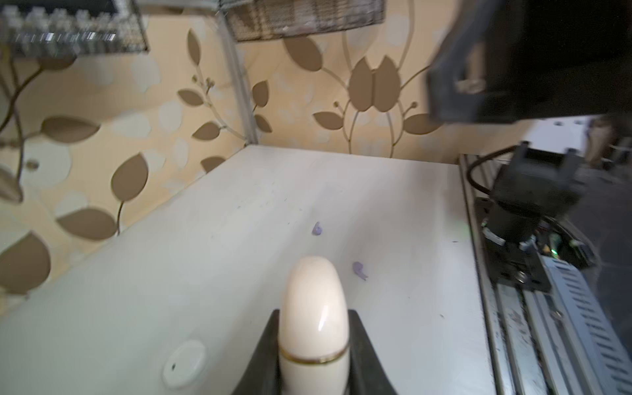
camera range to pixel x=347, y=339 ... 7.1 cm
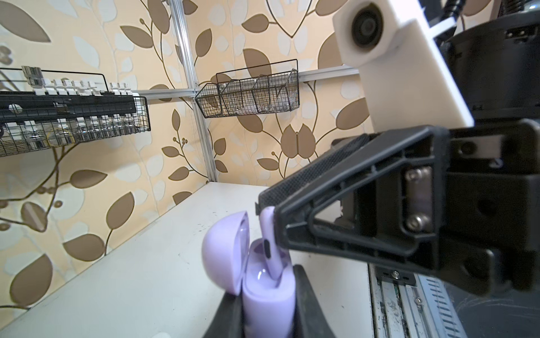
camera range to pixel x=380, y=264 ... 8.8 cm
